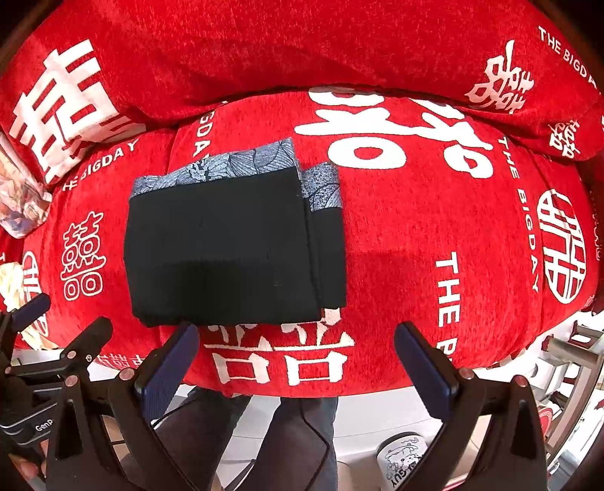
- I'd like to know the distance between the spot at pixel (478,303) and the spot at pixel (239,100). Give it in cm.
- Approximately 53 centimeters.
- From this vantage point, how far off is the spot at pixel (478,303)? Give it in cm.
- Approximately 27 centimeters.
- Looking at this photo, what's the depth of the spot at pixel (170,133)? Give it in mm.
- Approximately 373 millimeters.
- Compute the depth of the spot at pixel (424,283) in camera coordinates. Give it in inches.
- Approximately 11 inches.
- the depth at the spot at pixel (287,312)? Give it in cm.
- Approximately 23 centimeters.
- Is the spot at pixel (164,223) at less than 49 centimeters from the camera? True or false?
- True.
